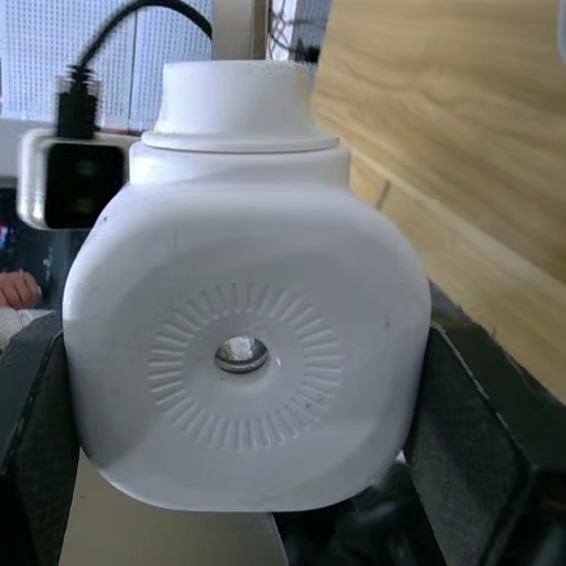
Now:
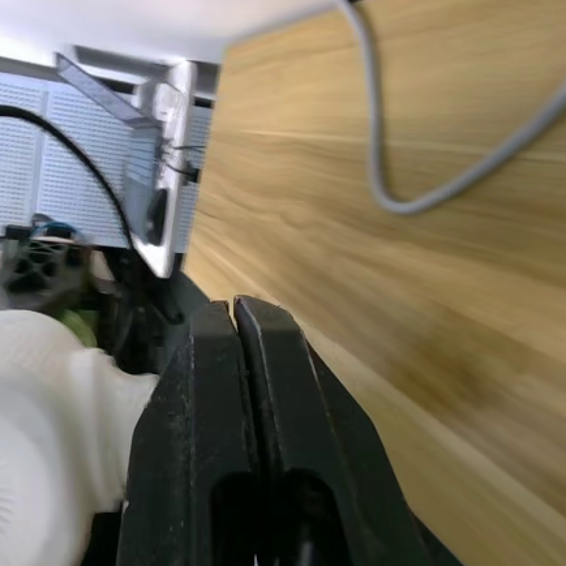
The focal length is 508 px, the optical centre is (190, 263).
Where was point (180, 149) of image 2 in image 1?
[292, 24]
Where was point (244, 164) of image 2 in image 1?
[377, 35]
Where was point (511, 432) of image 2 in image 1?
out of view
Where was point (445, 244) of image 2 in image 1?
out of view
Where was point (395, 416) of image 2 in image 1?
[563, 315]
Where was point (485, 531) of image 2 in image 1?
out of view
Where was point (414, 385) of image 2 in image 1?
out of view
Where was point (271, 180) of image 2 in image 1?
[413, 52]
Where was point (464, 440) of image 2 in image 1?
out of view
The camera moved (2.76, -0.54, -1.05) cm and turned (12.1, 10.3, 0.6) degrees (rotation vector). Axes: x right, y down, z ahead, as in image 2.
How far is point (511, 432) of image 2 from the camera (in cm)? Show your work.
Match in image 1: out of view, so can't triangulate
Estimated depth ≈ 22.0 cm
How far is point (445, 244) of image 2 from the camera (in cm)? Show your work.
Match in image 1: out of view, so can't triangulate
Estimated depth ≈ 27.0 cm
